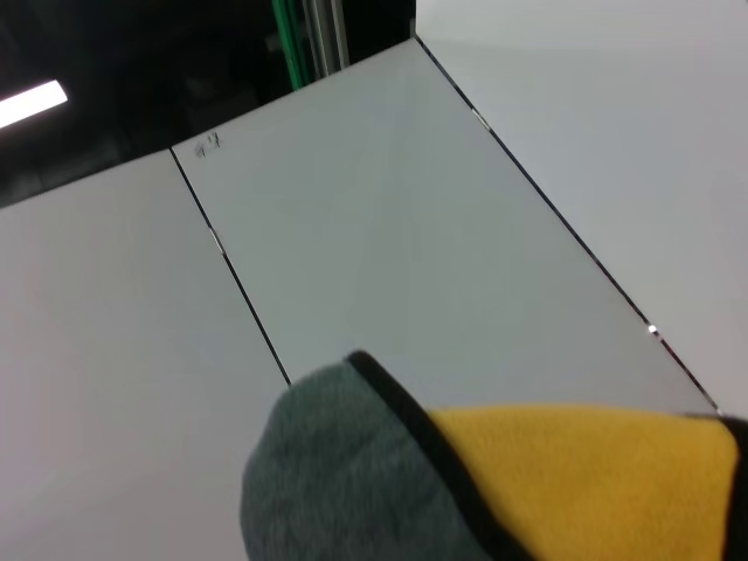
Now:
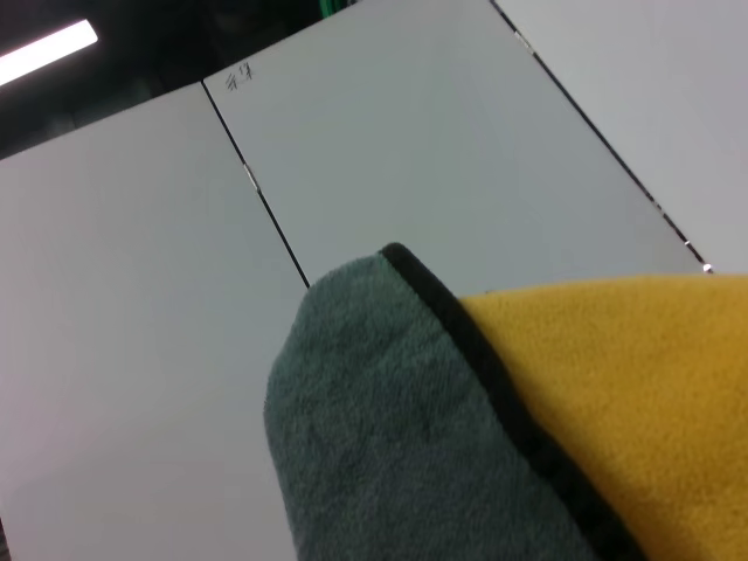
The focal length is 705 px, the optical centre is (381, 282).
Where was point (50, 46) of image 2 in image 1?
[19, 104]
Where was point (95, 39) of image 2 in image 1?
[65, 99]
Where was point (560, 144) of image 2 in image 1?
[516, 216]
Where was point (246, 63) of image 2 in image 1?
[214, 132]
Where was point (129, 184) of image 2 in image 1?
[94, 248]
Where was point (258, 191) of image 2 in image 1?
[224, 254]
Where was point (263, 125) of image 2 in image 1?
[230, 193]
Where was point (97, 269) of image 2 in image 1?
[59, 333]
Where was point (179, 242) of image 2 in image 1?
[143, 306]
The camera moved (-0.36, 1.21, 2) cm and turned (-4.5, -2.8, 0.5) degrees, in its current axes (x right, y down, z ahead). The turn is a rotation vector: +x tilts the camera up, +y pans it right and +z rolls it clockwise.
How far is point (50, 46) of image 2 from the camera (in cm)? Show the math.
Same point in image 1: (19, 104)
Lens distortion: small
With the camera's turn undone = (19, 104) rotated by (4.5, 2.8, -0.5) degrees = (52, 52)
Shift in y = 52 - 46 = 6 px, too small to triangulate
Estimated depth ≈ 212.3 cm
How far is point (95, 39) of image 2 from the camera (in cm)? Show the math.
Same point in image 1: (65, 99)
Lens distortion: small
With the camera's turn undone = (65, 99) rotated by (4.5, 2.8, -0.5) degrees = (97, 46)
Shift in y = 46 - 39 = 7 px, too small to triangulate
Estimated depth ≈ 215.3 cm
